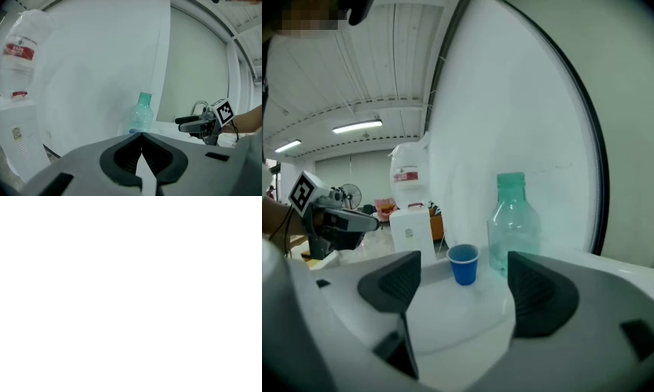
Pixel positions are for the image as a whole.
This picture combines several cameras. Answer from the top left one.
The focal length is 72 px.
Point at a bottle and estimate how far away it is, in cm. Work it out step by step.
Location: (142, 114)
Edges: (131, 111), (153, 116)
Span in the image = √((153 − 131)² + (116 − 111)²) = 23 px
True span ≈ 12.3 cm
Distance from the camera = focal length × true span / span in the image = 72 × 12.3 / 23 = 38.5 cm
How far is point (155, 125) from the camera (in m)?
0.498
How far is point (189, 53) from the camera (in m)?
0.685
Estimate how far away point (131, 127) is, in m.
0.358
